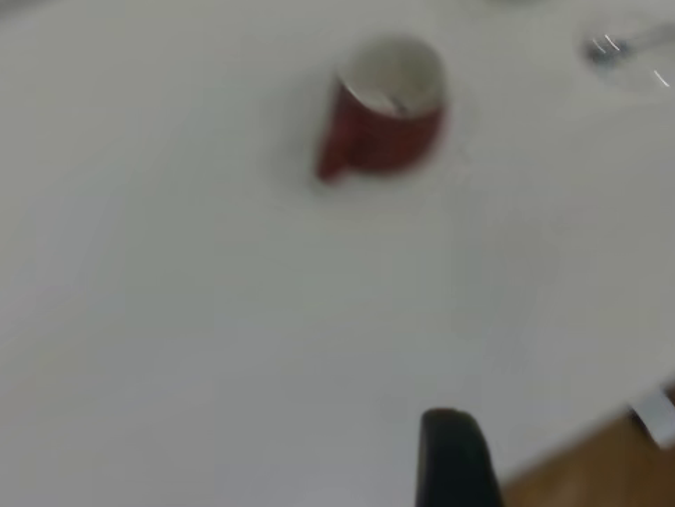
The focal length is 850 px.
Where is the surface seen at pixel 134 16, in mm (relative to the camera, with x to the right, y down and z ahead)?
(-175, -205, 739)

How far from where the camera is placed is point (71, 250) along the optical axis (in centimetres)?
63.1

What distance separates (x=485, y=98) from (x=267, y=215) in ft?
0.68

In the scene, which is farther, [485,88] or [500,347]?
[485,88]

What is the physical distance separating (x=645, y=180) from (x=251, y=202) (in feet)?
1.00

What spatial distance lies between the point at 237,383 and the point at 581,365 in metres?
0.24

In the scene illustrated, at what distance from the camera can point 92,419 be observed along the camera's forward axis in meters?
0.57

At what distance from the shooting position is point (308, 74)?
2.350 feet

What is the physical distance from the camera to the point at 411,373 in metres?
0.59

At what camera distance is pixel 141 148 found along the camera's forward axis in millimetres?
675

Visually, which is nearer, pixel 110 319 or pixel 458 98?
pixel 110 319

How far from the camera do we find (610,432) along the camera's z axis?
1.916 feet

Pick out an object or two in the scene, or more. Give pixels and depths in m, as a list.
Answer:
- red cup (383, 114): 0.599 m

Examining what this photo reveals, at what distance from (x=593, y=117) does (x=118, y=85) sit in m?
0.39

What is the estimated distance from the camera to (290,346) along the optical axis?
1.963ft

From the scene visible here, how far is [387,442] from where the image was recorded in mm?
567

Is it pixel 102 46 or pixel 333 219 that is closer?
pixel 333 219

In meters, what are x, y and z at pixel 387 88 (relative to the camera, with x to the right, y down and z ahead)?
(0.037, -0.122, 0.635)
